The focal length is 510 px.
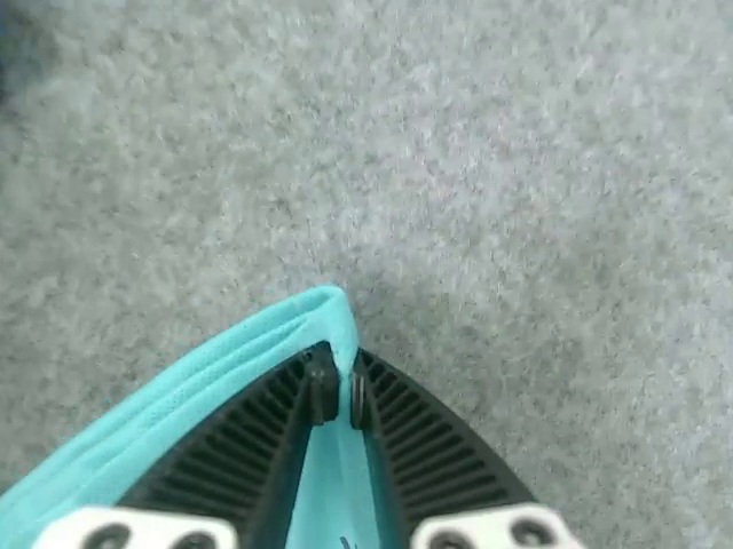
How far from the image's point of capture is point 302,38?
17.4 centimetres

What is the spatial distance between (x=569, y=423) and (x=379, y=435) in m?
0.12

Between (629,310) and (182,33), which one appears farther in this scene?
(629,310)

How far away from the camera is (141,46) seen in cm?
16.4

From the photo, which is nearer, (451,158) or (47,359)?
(47,359)

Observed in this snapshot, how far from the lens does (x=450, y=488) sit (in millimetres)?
85

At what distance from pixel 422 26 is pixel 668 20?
10.2 cm

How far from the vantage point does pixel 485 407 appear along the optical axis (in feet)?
0.61

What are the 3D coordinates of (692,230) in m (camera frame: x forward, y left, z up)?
(0.205, -0.124, 0.018)

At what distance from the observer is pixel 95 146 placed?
0.529ft

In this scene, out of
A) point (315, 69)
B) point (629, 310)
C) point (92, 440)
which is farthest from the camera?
point (629, 310)

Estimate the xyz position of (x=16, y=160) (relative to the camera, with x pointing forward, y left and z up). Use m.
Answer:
(0.157, 0.110, 0.035)

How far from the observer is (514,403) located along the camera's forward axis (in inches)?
7.44

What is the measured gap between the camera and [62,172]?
159 millimetres

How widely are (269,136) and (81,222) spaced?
64 millimetres

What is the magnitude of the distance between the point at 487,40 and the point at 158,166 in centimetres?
12.3

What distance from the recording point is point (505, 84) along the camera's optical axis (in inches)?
7.44

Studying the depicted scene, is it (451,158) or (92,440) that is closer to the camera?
(92,440)

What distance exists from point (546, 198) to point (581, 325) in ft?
0.16

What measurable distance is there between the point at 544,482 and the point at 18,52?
22.7 cm

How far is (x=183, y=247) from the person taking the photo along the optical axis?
0.545 feet

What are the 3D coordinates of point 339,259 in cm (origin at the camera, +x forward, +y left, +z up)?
(17.6, 1.3, 0.5)

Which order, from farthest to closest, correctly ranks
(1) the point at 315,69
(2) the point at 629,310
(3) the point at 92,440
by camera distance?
(2) the point at 629,310 → (1) the point at 315,69 → (3) the point at 92,440
